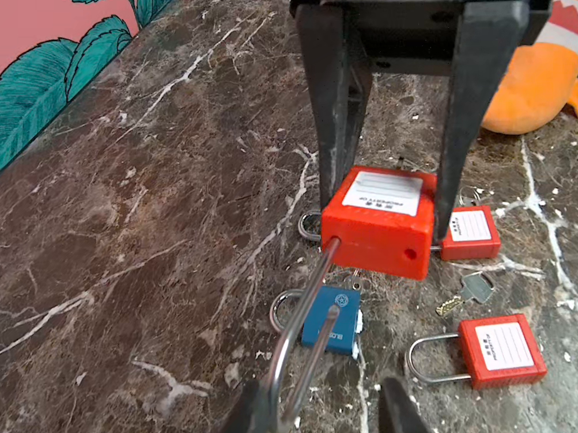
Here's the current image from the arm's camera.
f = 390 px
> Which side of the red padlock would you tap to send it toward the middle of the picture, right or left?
right
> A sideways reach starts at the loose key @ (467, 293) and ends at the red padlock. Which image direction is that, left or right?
left
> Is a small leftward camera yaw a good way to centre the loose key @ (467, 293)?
no
